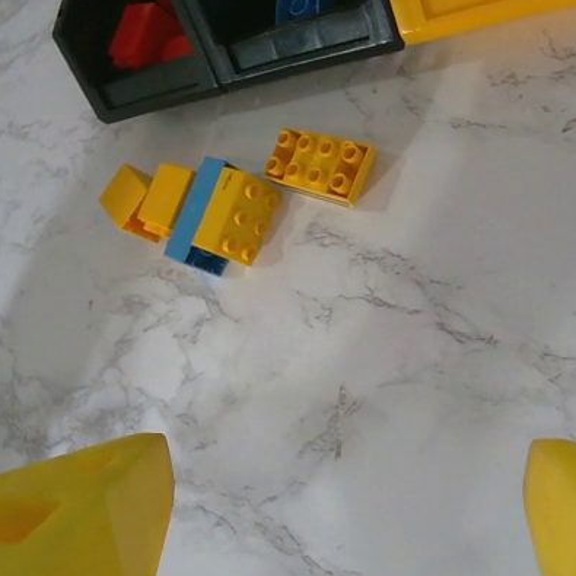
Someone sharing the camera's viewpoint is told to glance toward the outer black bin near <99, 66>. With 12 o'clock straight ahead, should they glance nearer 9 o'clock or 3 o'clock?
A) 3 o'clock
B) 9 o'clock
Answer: B)
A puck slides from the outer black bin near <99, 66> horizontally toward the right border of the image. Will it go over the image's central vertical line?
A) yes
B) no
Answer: A)
